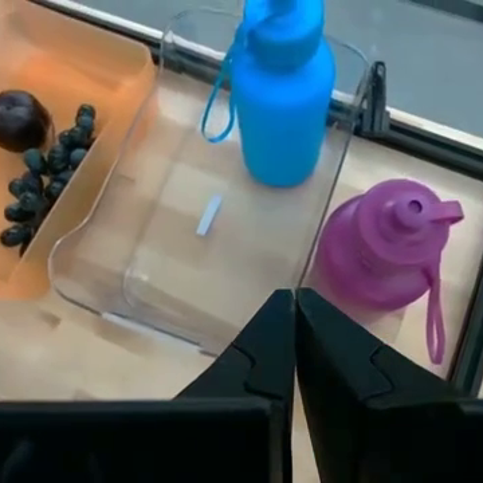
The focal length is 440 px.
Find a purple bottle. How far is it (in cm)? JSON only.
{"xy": [385, 232], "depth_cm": 20.9}
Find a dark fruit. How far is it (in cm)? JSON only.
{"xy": [15, 116], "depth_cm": 39.7}
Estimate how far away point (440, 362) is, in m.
0.36
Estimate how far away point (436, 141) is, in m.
0.40
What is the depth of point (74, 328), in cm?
38.6
